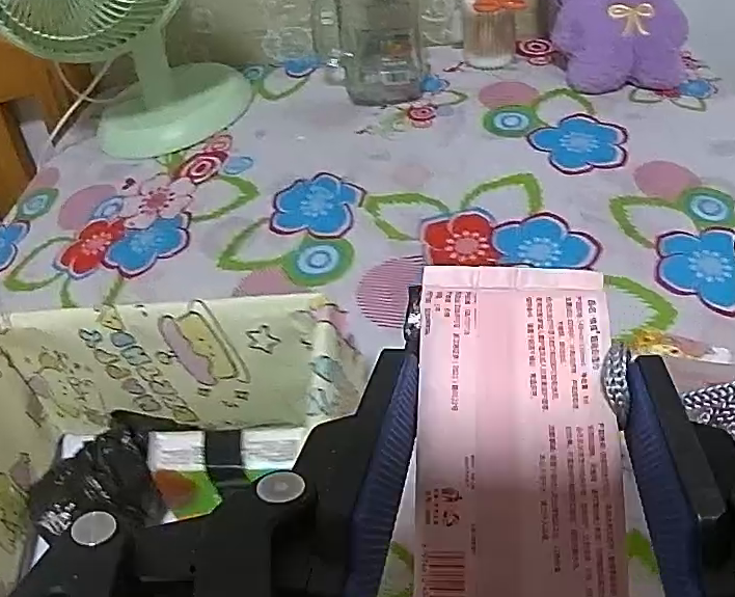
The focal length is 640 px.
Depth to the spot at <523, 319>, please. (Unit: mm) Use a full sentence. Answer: Seen from the camera, the spot at <523, 319> lies at a depth of 127 mm.
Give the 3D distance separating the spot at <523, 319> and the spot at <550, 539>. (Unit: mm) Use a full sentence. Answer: Measured in 3D, the distance from the spot at <523, 319> to the spot at <550, 539> is 45 mm.
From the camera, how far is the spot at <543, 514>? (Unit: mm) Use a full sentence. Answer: The spot at <543, 514> sits 107 mm from the camera.
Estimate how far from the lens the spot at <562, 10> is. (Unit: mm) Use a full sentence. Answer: In camera coordinates, the spot at <562, 10> has a depth of 551 mm.
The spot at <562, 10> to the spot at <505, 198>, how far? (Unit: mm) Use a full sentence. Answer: A string stretched from the spot at <562, 10> to the spot at <505, 198> would measure 241 mm.
